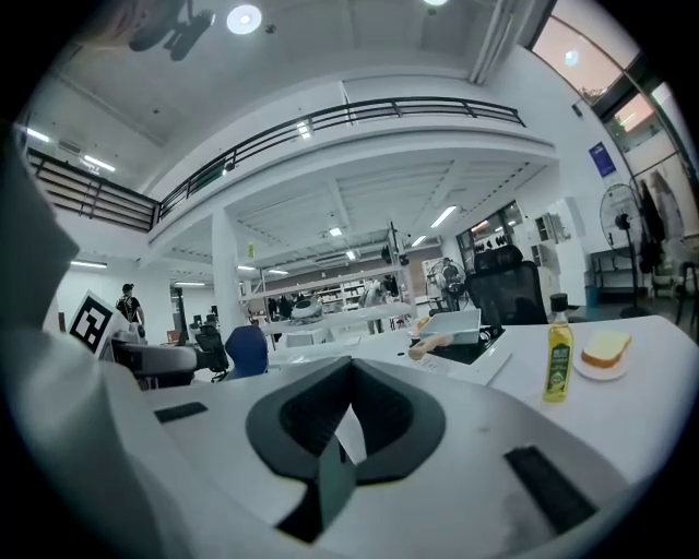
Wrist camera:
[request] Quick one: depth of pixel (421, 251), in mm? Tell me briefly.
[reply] The z-distance from the camera to pixel (421, 251) is 6317 mm.
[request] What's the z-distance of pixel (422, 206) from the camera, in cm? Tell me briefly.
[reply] Pixel (422, 206) appears at a camera distance of 370.1 cm.
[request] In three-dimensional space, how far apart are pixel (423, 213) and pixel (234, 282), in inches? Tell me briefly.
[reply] The estimated distance from pixel (234, 282) to pixel (423, 213) is 172.8 in.
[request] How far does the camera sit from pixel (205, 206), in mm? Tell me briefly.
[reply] The camera is separated from pixel (205, 206) by 1875 mm.
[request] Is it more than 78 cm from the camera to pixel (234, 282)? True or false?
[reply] True.
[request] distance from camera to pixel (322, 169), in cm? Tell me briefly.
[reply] Measured from the camera, pixel (322, 169) is 168.4 cm away.
